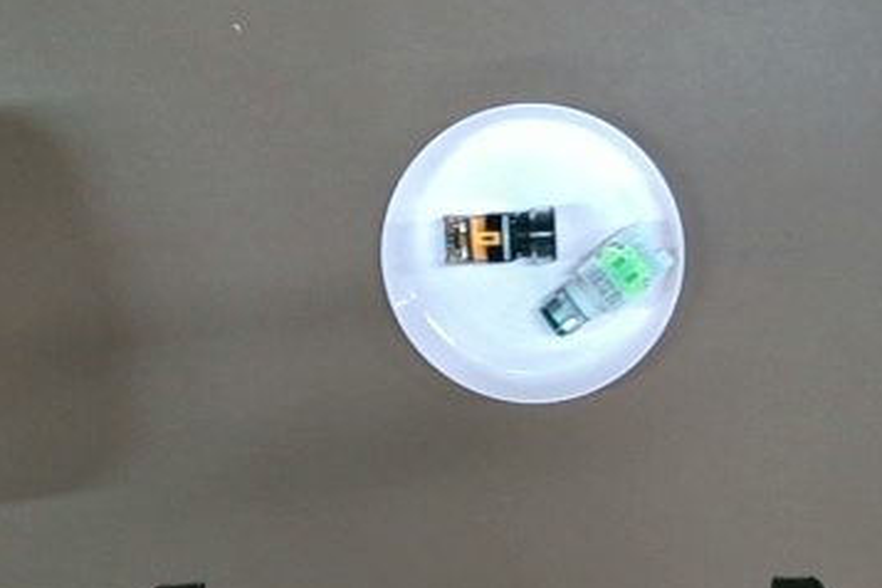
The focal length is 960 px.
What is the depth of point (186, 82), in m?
0.60
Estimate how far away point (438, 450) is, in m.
0.62
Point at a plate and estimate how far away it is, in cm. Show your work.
Position in the image: (527, 154)
Endpoints: (381, 253), (683, 253)
Span in the image = 683 − 381 = 302 px
Actual span ≈ 18.4 cm
Distance = focal length × actual span / span in the image = 960 × 18.4 / 302 = 58.5 cm
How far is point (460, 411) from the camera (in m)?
0.61
